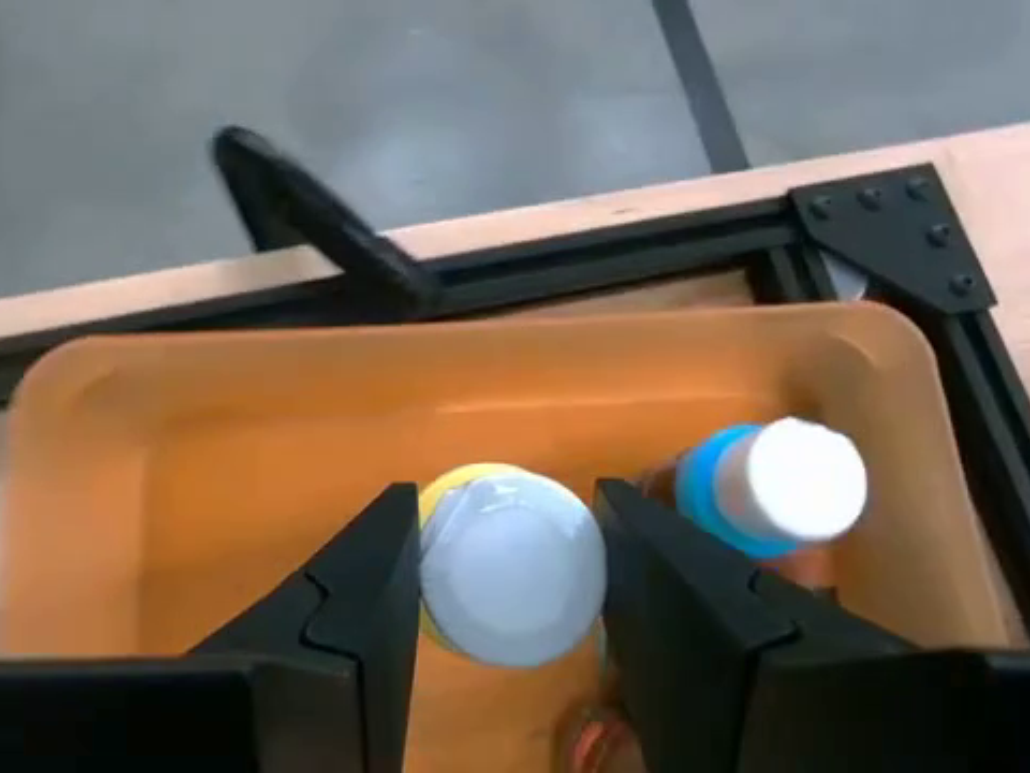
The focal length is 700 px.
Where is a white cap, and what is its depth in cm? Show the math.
Location: (790, 484)
Edges: (789, 419), (789, 540)
Size in pixels = 540 - 419 = 121 px
True size ≈ 2.6 cm
Depth = focal length * true size / size in pixels = 700 * 2.6 / 121 = 15.0 cm
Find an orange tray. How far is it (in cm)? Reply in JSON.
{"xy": [213, 443], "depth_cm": 24.8}
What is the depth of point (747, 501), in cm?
15.5
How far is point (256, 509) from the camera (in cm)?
24.3
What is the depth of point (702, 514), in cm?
17.4
